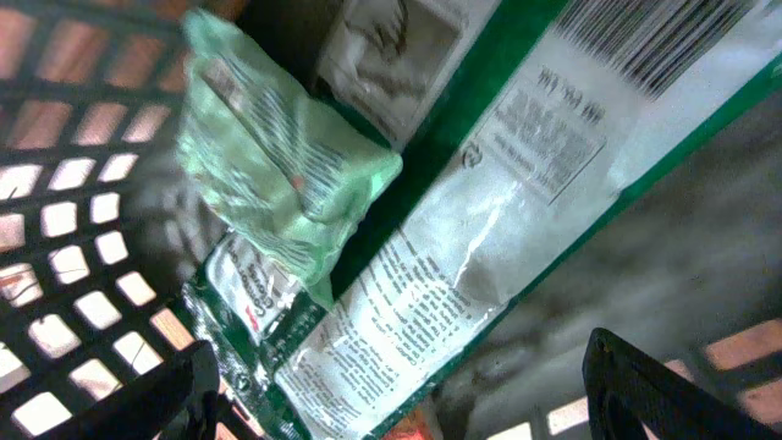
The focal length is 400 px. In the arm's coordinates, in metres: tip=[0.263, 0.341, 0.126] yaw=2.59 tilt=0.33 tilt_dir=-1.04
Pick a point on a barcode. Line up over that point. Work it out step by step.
Barcode: at (660, 44)
Spot straight below the gripper: (436, 262)
Error right in the image ~ 0.061 m
Error up in the image ~ 0.075 m
Image right, in the arm's axes = (cos(yaw), sin(yaw)) = (cos(2.59), sin(2.59)) = (-0.852, 0.524)
Image up, in the arm's axes = (-sin(yaw), cos(yaw)) = (-0.524, -0.852)
Move = error right * image right + error up * image up = 0.061 * (-0.852, 0.524) + 0.075 * (-0.524, -0.852) = (-0.091, -0.032) m
New position = tip + move = (0.263, 0.341) + (-0.091, -0.032) = (0.172, 0.309) m
Distance to move = sqrt((-0.091)**2 + (-0.032)**2) = 0.096 m
Lined up to begin with (within 0.02 m)? 0.096 >= 0.02, so no
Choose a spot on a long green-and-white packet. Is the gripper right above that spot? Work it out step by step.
Long green-and-white packet: at (489, 219)
Spot straight below the gripper: (436, 262)
Error right in the image ~ 0.018 m
Error up in the image ~ 0.018 m
Image right, in the arm's axes = (cos(yaw), sin(yaw)) = (cos(2.59), sin(2.59)) = (-0.852, 0.524)
Image up, in the arm's axes = (-sin(yaw), cos(yaw)) = (-0.524, -0.852)
Move = error right * image right + error up * image up = 0.018 * (-0.852, 0.524) + 0.018 * (-0.524, -0.852) = (-0.025, -0.006) m
New position = tip + move = (0.263, 0.341) + (-0.025, -0.006) = (0.238, 0.335) m
Distance to move = sqrt((-0.025)**2 + (-0.006)**2) = 0.026 m
Lined up (within 0.02 m)? 0.026 >= 0.02, so no
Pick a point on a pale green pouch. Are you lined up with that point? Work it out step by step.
Pale green pouch: at (275, 159)
Spot straight below the gripper: (436, 262)
Error right in the image ~ -0.073 m
Error up in the image ~ 0.033 m
Image right, in the arm's axes = (cos(yaw), sin(yaw)) = (cos(2.59), sin(2.59)) = (-0.852, 0.524)
Image up, in the arm's axes = (-sin(yaw), cos(yaw)) = (-0.524, -0.852)
Move = error right * image right + error up * image up = -0.073 * (-0.852, 0.524) + 0.033 * (-0.524, -0.852) = (0.045, -0.066) m
New position = tip + move = (0.263, 0.341) + (0.045, -0.066) = (0.308, 0.275) m
Distance to move = sqrt(0.045**2 + (-0.066)**2) = 0.080 m
Lined up (within 0.02 m)? 0.080 >= 0.02, so no
